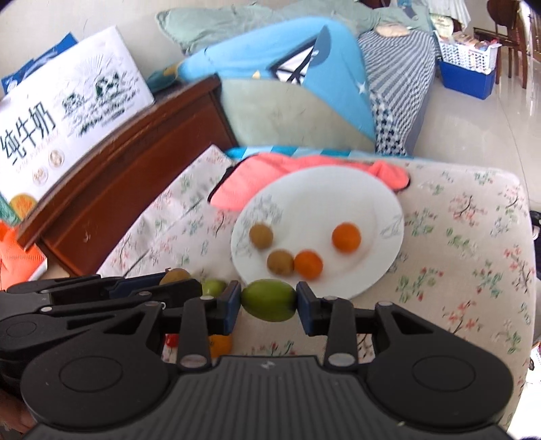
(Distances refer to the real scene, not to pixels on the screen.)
(1) The spot at (265, 96) is how far from the spot at (109, 172)? Roughly is fine.
Solution: ~31 cm
(2) Depth to the spot at (405, 58), please. Roughly is fine.
Solution: ~68 cm
(3) I'm trying to tell which is farther from the camera, the spot at (222, 66) or the spot at (109, 172).
Solution: The spot at (222, 66)
(4) Does the spot at (265, 96) sit beyond the 90 cm mark from the camera?
Solution: No
(5) Please determine whether the spot at (213, 80) is closer to the camera than the spot at (59, 237).
Solution: No
